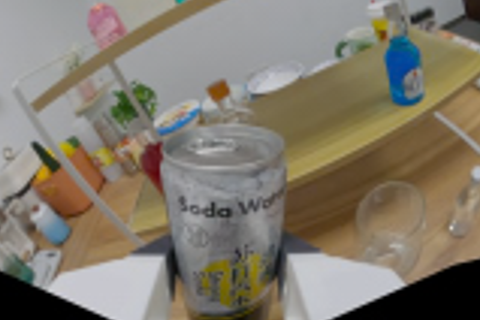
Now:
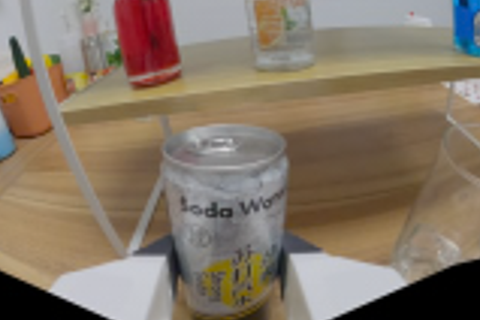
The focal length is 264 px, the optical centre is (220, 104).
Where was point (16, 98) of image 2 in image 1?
[55, 188]
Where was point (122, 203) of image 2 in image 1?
hidden
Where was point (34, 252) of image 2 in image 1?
hidden
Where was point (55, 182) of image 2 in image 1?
[121, 251]
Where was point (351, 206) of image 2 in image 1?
[340, 215]
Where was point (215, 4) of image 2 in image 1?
[193, 26]
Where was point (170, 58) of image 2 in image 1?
hidden
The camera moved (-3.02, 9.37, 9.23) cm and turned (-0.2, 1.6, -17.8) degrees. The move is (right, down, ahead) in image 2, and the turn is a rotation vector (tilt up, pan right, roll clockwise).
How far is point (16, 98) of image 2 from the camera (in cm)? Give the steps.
Same point in image 1: (55, 188)
Lens distortion: too large to triangulate
Depth ~ 49.2 cm
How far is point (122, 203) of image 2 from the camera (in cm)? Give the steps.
Same point in image 1: hidden, so can't triangulate
Depth ~ 29.5 cm
